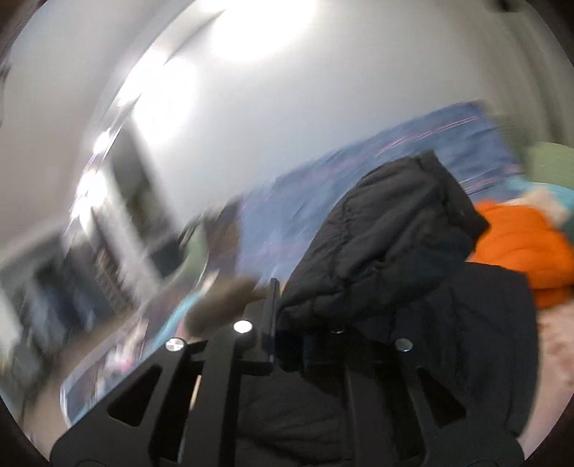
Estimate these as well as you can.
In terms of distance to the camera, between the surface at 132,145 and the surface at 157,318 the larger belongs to the surface at 132,145.
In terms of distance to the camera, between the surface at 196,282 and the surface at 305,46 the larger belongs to the surface at 196,282.
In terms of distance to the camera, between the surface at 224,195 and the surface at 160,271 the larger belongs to the surface at 160,271.
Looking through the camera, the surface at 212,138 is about 5 ft away.
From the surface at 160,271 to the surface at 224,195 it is 7 ft.
